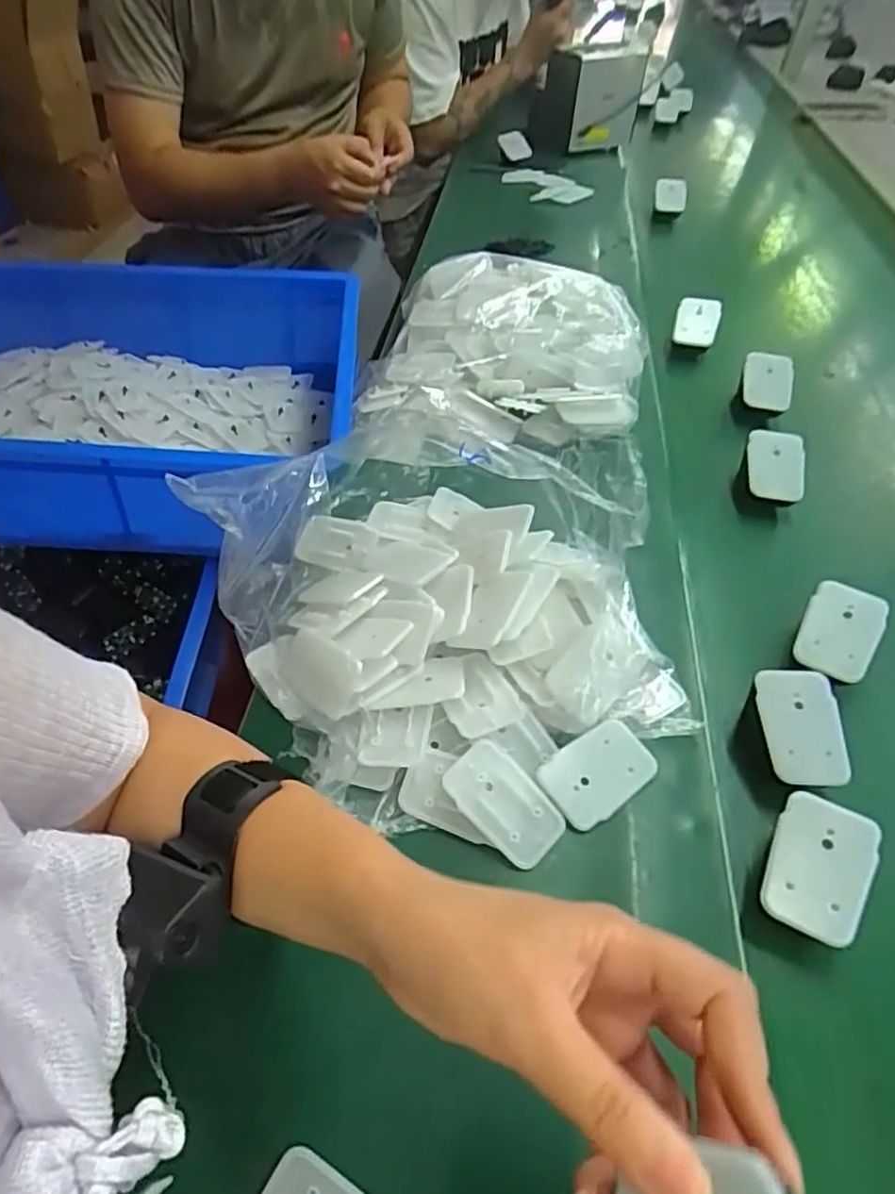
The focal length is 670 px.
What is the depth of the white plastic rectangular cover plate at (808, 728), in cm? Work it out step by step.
Endpoints: (789, 670), (814, 787)
Real span ≈ 7.2 cm
Span in pixels = √((814 - 789)² + (787 - 670)²) = 120 px
Depth = focal length · real span / span in pixels = 670 · 7.2 / 120 = 40.2 cm
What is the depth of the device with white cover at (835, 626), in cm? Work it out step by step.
Endpoints: (858, 589), (824, 674)
Real span ≈ 6.2 cm
Span in pixels = √((858 - 824)² + (674 - 589)²) = 92 px
Depth = focal length · real span / span in pixels = 670 · 6.2 / 92 = 45.2 cm
